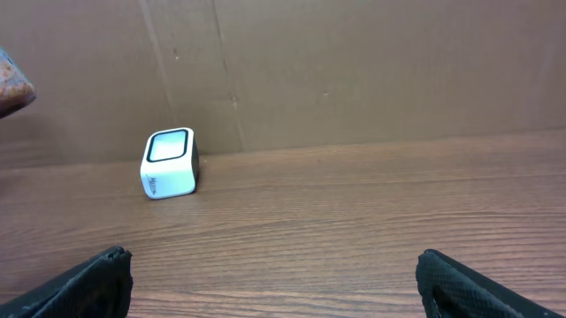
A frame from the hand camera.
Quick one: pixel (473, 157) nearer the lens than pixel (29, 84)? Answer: no
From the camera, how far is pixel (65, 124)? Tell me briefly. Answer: From the lens, pixel (65, 124) is about 68.4 cm away.
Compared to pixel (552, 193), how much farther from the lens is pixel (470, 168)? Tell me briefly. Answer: The distance from the camera to pixel (470, 168) exceeds that to pixel (552, 193) by 8.2 cm.
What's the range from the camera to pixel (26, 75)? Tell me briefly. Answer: The range from the camera to pixel (26, 75) is 63.8 cm.
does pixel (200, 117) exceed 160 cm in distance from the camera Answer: no
